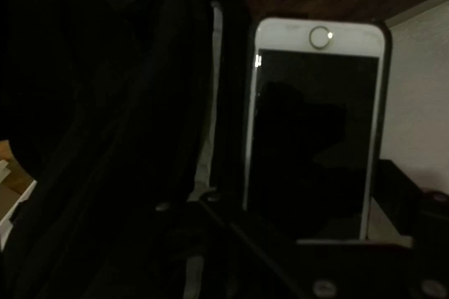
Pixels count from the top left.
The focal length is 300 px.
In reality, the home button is one centimetre wide.
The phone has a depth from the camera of fifteen centimetres.
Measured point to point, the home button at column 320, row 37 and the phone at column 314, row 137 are five centimetres apart.
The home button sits fourteen centimetres from the camera.
